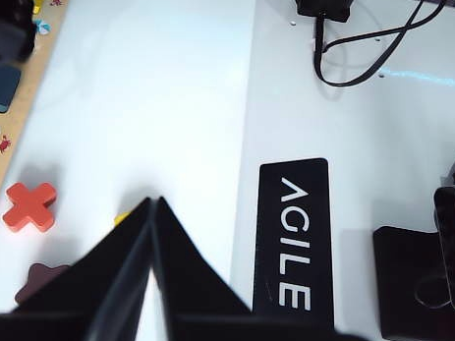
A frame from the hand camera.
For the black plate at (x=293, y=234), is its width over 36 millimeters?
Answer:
Yes
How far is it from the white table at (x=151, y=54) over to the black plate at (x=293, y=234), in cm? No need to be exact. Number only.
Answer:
25
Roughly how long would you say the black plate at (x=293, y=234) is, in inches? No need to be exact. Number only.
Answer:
7
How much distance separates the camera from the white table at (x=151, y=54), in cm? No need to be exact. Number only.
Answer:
50
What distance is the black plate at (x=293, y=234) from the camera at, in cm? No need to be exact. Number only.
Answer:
48
